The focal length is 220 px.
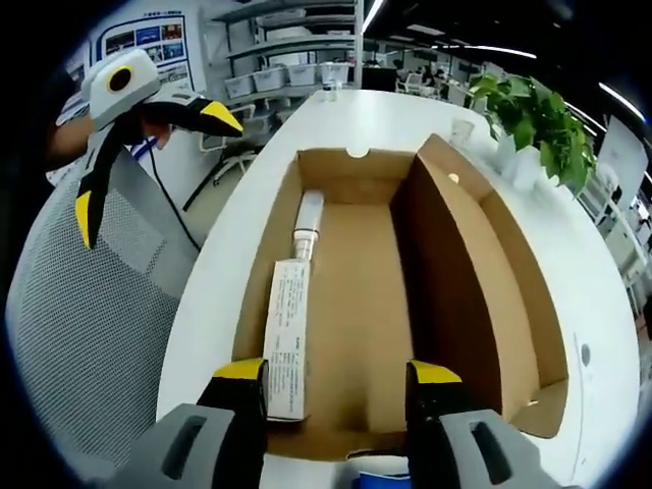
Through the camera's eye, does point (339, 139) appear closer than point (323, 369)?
No

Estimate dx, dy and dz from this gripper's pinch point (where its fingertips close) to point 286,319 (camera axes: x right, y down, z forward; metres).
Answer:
(-0.044, -0.017, 0.010)

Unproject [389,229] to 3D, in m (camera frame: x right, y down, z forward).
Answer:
(0.070, -0.042, 0.273)

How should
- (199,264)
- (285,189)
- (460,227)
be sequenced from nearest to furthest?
(460,227), (285,189), (199,264)

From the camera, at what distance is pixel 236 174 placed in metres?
1.858

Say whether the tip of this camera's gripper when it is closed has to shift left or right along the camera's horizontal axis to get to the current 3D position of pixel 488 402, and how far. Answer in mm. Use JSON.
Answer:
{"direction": "right", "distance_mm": 83}

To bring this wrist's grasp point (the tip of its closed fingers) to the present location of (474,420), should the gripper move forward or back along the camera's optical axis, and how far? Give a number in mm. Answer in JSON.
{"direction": "back", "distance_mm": 82}

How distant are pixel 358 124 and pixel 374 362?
622mm

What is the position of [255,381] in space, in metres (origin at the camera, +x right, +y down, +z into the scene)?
(-0.036, 0.054, 0.082)

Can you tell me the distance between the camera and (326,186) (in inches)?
11.03

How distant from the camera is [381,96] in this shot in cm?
94.2

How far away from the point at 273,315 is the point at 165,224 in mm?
232

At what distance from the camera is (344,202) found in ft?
0.992

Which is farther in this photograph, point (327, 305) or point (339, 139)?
point (339, 139)

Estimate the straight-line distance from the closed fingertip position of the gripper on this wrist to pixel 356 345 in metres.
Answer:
0.062

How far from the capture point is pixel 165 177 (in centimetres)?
124.5

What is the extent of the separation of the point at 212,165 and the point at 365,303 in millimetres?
2277

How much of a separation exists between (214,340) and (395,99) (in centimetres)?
130.0

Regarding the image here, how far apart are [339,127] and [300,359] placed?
23.51 inches

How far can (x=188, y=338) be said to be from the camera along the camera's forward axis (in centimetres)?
18.5

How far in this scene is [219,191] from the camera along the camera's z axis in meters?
1.713

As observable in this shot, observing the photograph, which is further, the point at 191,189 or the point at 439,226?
the point at 191,189

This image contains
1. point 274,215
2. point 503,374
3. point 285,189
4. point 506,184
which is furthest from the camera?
point 506,184

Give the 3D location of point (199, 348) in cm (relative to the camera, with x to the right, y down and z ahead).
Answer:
(-14.3, 9.1, 18.0)

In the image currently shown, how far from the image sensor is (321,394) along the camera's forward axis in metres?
0.158

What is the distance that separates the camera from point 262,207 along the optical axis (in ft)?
1.012

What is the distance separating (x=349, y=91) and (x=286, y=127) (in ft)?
2.797
